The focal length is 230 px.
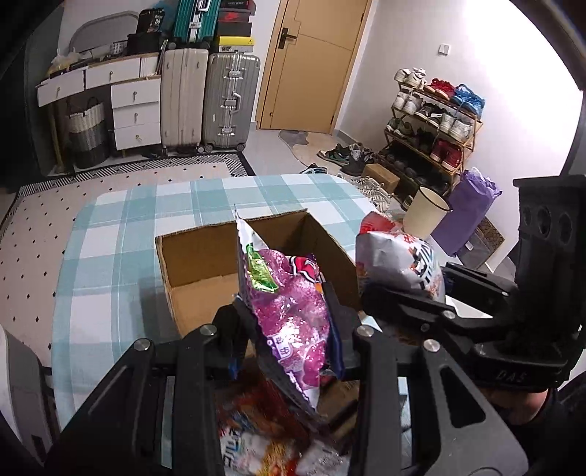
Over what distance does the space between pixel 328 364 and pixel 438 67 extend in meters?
2.31

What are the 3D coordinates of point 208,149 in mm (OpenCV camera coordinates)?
(-591, -601, 1528)

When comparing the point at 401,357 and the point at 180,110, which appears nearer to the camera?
the point at 401,357

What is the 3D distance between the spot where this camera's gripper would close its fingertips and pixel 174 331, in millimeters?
225

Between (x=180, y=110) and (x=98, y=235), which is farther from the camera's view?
(x=180, y=110)

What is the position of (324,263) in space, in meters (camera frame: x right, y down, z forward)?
(0.048, 0.044, 0.297)

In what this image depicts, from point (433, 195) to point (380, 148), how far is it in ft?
3.38

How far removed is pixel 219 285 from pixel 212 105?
144.7cm

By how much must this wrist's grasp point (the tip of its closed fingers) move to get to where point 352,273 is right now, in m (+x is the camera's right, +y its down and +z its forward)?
(0.077, 0.017, 0.132)

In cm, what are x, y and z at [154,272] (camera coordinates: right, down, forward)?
(-21.6, 6.7, 31.3)

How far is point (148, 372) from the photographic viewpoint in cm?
5.3

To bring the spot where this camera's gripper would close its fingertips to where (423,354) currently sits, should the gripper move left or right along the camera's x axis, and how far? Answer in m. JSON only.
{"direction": "right", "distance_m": 0.048}

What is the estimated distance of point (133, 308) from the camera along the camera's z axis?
25.9 cm

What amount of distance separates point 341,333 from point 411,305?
6.2 cm

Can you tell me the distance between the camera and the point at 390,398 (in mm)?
45

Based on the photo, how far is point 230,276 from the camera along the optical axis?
1.071 feet

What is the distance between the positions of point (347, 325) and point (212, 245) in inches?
8.94

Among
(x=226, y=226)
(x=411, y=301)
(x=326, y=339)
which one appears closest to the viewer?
(x=326, y=339)

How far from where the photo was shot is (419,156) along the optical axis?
1.58m

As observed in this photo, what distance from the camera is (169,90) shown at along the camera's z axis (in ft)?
3.66

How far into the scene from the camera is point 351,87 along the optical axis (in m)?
2.24

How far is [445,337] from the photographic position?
8.7 centimetres

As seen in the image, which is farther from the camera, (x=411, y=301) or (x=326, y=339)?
(x=411, y=301)

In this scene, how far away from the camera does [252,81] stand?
130.1 centimetres

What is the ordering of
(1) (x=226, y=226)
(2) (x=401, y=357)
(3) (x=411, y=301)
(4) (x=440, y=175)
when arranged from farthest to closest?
(4) (x=440, y=175), (1) (x=226, y=226), (3) (x=411, y=301), (2) (x=401, y=357)

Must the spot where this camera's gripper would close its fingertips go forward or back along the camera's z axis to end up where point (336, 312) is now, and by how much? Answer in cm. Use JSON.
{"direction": "back", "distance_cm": 3.9}

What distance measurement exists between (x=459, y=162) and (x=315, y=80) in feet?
5.47
